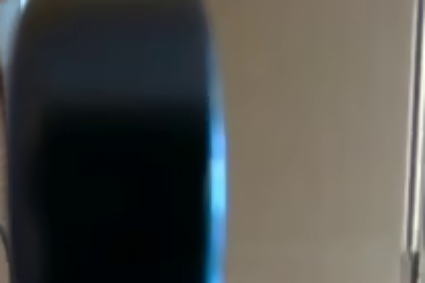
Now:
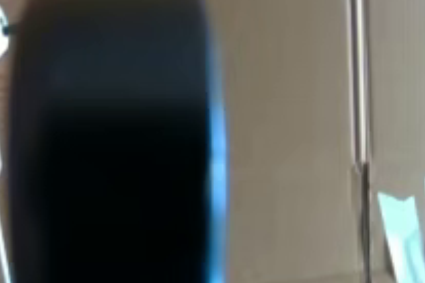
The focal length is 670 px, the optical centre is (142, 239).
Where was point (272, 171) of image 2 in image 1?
[321, 250]
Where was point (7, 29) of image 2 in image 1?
hidden
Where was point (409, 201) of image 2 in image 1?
out of view
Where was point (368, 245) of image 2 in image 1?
out of view
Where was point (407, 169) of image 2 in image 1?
out of view
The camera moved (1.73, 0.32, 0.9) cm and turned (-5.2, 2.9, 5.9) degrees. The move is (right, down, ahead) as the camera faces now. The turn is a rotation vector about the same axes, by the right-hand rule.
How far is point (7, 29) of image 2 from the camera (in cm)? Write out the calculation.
Match in image 1: hidden, so can't triangulate
Depth ≈ 55.7 cm
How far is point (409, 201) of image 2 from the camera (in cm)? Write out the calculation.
Match in image 1: out of view, so can't triangulate
Depth ≈ 98.3 cm
